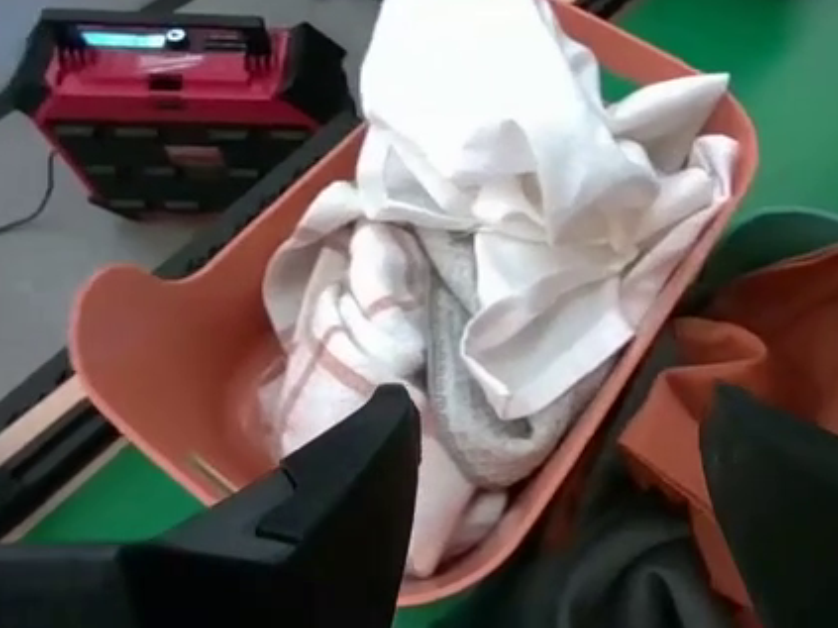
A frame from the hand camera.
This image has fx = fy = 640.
Is the orange tub at 159,341 less than 20 inches from the gripper's fingertips?
Options: Yes | No
Answer: Yes
